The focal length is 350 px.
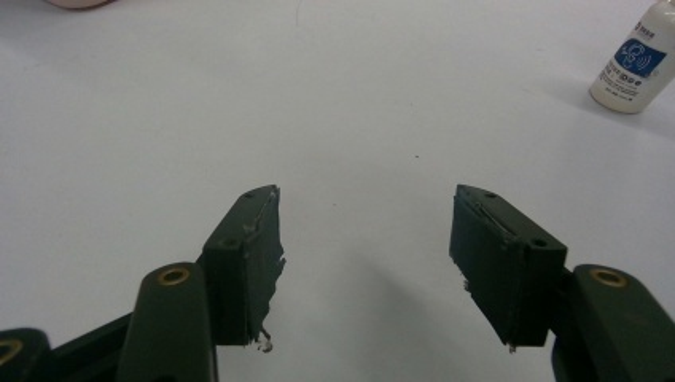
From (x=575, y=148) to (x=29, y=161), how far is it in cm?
26.6

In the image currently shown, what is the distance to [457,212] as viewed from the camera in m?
0.095

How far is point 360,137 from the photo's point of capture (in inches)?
6.94

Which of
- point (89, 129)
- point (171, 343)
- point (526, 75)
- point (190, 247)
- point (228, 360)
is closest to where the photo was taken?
point (171, 343)

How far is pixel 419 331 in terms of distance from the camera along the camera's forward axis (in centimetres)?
11.9

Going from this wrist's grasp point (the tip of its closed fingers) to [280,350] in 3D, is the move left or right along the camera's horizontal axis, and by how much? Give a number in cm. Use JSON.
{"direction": "left", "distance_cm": 2.7}

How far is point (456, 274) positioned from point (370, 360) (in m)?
0.047

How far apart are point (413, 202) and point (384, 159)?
2.7 centimetres

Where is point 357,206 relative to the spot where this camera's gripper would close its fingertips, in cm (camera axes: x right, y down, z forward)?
(0.0, 0.0, 3.8)

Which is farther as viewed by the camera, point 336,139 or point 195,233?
point 336,139

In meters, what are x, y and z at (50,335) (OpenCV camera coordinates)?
(-0.094, 0.047, 0.112)

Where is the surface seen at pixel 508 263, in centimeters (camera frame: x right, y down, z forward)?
(3.6, 1.5, 7.2)

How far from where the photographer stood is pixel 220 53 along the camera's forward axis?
21.6 centimetres

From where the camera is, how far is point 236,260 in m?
0.067

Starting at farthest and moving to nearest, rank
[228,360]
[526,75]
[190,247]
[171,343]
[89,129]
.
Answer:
1. [526,75]
2. [89,129]
3. [190,247]
4. [228,360]
5. [171,343]

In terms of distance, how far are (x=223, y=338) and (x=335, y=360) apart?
0.054 meters

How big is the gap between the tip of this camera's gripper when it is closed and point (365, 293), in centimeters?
3.4

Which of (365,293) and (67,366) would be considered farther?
(365,293)

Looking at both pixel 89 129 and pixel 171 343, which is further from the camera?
pixel 89 129

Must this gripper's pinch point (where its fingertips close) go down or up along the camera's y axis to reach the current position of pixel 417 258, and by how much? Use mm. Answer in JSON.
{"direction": "down", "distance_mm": 20}

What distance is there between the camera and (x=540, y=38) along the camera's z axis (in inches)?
9.82

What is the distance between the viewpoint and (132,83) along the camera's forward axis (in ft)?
0.637

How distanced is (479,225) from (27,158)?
192mm

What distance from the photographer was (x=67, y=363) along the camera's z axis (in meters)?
0.056

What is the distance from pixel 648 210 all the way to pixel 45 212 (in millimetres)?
263

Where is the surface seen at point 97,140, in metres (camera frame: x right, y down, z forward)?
(-0.116, -0.024, 0.166)

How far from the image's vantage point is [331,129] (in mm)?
179
